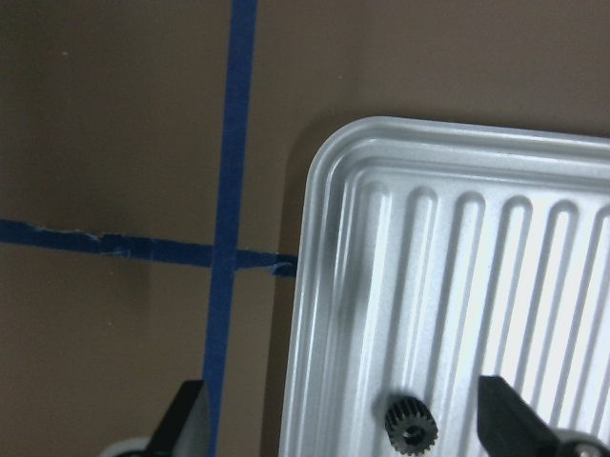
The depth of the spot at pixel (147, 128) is 7 inches.
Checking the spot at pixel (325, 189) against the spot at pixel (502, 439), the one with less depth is the spot at pixel (502, 439).
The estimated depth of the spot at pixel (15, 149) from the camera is 7 inches.
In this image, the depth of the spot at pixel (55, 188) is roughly 7 inches.
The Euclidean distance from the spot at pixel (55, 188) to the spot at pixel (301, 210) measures 4 inches.
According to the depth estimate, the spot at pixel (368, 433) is 8 inches from the camera.
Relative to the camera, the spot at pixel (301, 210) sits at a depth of 7 inches.
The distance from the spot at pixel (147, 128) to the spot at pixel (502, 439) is 7 inches.
